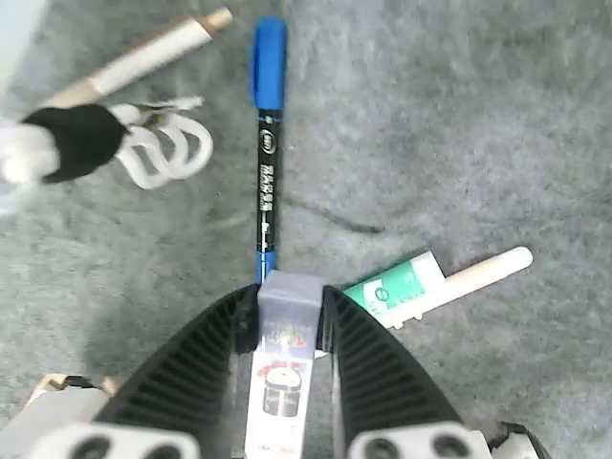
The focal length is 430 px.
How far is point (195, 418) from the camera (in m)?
0.08
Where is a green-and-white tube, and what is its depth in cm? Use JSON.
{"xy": [406, 288], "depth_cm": 23.1}
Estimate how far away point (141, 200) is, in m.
0.24
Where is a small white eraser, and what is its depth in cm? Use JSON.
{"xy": [284, 367], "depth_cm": 12.9}
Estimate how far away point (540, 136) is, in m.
0.21
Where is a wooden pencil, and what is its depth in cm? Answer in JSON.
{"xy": [144, 57], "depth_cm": 21.4}
